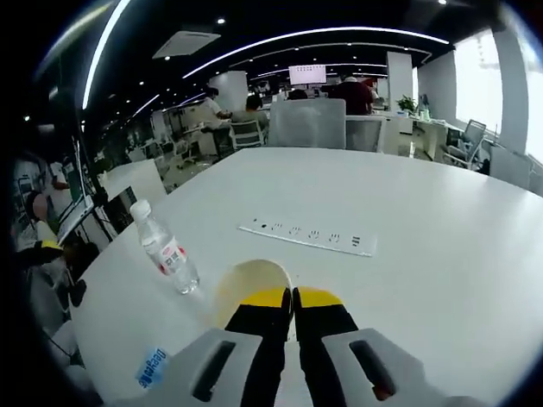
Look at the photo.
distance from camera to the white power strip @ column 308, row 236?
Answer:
That's 36.9 cm.
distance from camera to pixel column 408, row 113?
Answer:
That's 212.0 cm.
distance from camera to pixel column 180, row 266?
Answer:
That's 25.3 cm.
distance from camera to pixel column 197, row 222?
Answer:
That's 48.2 cm.
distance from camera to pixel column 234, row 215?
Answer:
That's 48.0 cm.
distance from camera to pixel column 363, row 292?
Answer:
That's 23.7 cm.
